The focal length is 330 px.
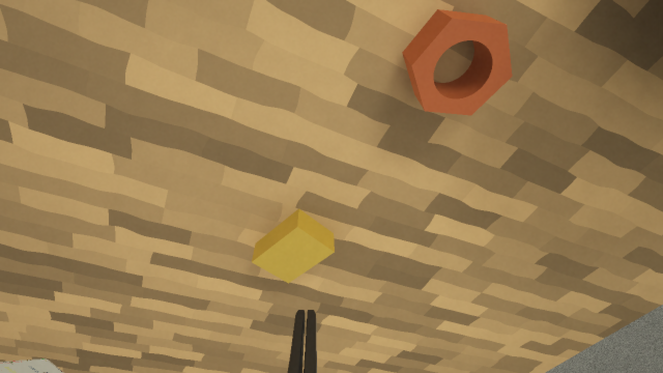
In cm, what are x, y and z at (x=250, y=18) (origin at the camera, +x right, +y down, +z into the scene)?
(-2.9, -6.1, 12.0)

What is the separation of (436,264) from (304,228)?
0.092 m

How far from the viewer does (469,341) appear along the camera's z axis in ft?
0.865

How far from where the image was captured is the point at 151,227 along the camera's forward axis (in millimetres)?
180

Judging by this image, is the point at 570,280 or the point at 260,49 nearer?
the point at 260,49

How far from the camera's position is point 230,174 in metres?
0.160

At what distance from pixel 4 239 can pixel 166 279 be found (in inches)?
3.38

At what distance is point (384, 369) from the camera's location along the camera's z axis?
0.289m

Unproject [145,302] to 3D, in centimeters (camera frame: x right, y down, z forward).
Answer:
(-12.4, 7.7, 22.0)

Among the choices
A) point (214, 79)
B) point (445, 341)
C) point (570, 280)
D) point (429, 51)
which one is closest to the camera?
point (429, 51)

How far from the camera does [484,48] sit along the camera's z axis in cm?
11.7

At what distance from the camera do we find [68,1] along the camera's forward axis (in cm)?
11.5

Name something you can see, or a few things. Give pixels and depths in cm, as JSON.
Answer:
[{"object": "block", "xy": [293, 247], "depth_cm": 17.2}, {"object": "nut", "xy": [479, 73], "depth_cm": 12.5}]

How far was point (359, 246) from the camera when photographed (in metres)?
0.193

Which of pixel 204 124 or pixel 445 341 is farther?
pixel 445 341

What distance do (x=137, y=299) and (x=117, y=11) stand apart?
0.586ft

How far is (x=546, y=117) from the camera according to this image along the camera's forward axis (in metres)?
0.147

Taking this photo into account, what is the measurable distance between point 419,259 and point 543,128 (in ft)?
0.321
